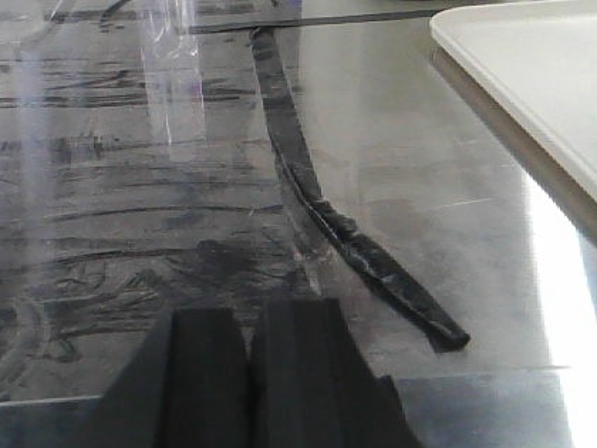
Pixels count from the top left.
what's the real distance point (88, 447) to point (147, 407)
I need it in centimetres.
Around 0.9 centimetres
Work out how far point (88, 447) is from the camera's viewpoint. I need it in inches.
Around 3.0 inches
